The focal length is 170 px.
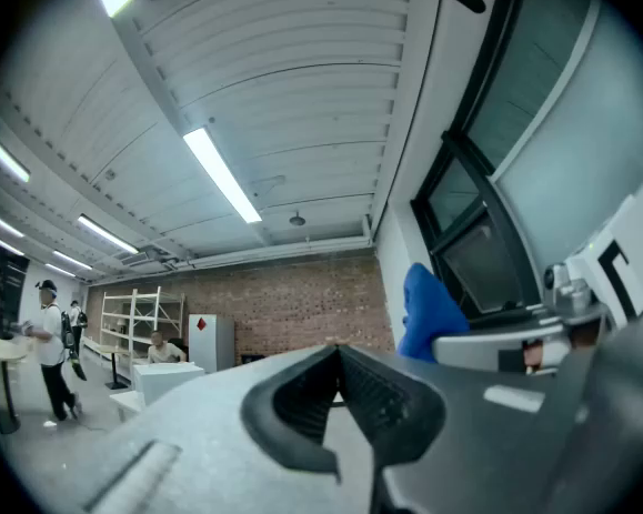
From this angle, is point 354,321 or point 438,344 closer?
point 438,344

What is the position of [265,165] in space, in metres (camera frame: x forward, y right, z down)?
(1.496, -0.547, -0.893)

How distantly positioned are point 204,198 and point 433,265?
2.640 metres

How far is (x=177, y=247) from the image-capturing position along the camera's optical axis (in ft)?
8.444

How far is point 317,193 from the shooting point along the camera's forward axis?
6.360 feet

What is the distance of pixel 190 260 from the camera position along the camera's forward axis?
2524 millimetres

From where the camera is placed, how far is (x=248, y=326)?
7.912 ft

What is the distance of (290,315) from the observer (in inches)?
95.61

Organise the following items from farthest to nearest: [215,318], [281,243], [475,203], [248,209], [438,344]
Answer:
[281,243]
[215,318]
[248,209]
[475,203]
[438,344]

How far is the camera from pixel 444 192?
1309 millimetres

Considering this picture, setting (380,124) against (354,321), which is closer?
(380,124)

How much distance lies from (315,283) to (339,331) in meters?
0.801

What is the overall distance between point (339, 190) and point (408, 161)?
0.849 m

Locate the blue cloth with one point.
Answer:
(425, 314)

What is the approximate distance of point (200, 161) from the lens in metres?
0.987

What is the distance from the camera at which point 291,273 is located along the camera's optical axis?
8.806ft

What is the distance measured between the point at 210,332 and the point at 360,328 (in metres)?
2.058

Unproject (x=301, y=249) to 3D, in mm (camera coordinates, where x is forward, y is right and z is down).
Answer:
(2485, -298, -117)
